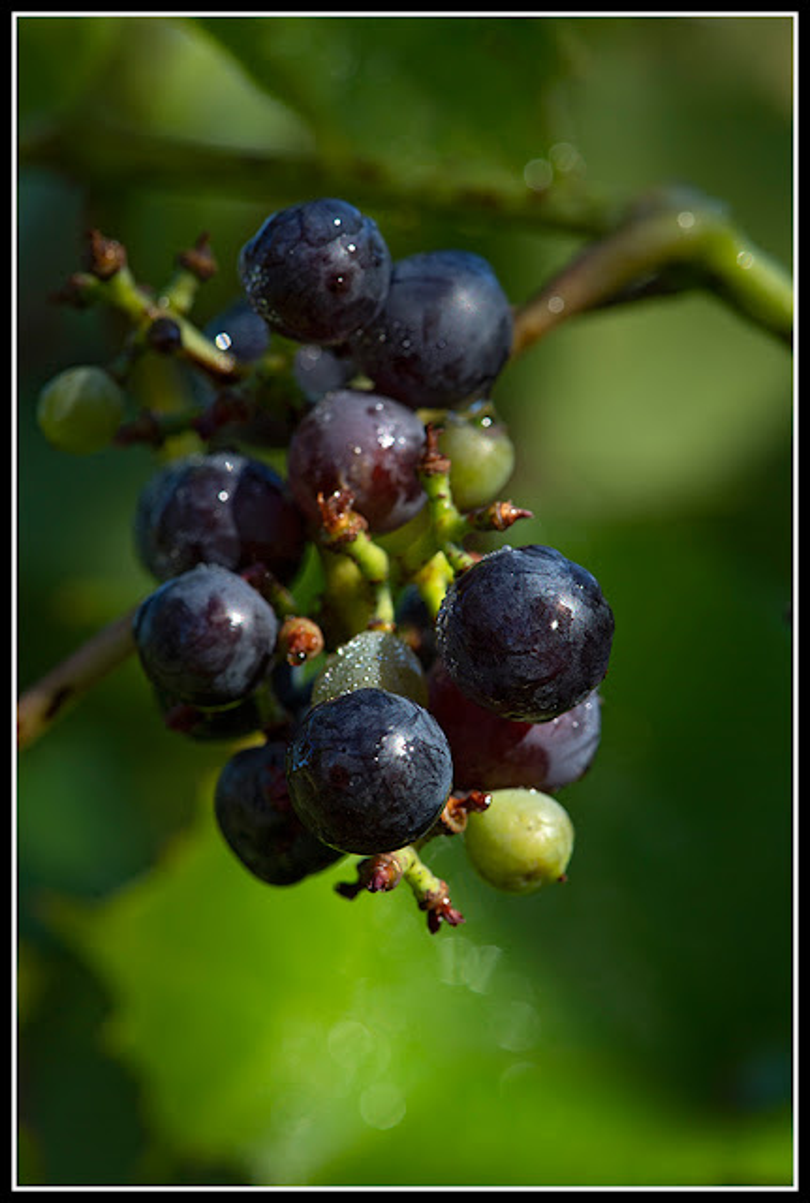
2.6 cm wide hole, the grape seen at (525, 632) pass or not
Yes.
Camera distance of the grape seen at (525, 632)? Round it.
Looks like 15 cm.
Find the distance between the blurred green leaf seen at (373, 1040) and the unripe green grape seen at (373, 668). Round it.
Around 8 cm.
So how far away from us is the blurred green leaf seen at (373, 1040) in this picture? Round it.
23 cm.
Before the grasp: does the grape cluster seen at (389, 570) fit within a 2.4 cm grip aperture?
No.
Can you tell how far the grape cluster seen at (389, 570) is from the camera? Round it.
That's 18 cm.
